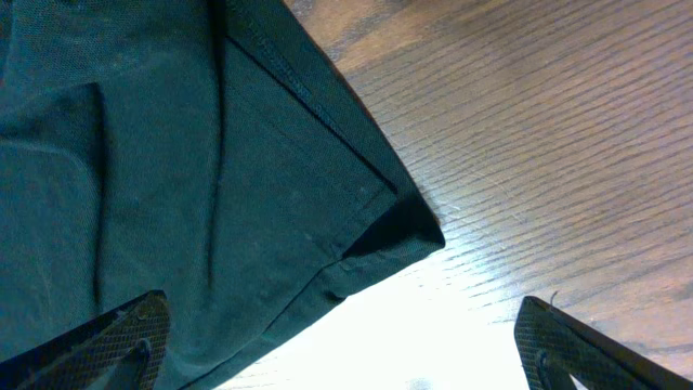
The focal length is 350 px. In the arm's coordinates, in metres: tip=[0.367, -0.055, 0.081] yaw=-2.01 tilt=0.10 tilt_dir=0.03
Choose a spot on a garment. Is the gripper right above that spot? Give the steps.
Garment: at (206, 182)
Spot straight below the gripper: (351, 203)
Error right in the image ≈ -0.076 m
Error up in the image ≈ 0.009 m
Image right, in the arm's axes = (cos(yaw), sin(yaw)) = (cos(-2.01), sin(-2.01)) = (-0.425, -0.905)
Image up, in the arm's axes = (-sin(yaw), cos(yaw)) = (0.905, -0.425)
Move = error right * image right + error up * image up = -0.076 * (-0.425, -0.905) + 0.009 * (0.905, -0.425) = (0.040, 0.065) m
Target = tip + move = (0.367, -0.055) + (0.040, 0.065) = (0.407, 0.010) m
Distance to move = sqrt(0.040^2 + 0.065^2) = 0.076 m
Lined up (within 0.02 m)? 0.076 >= 0.02, so no
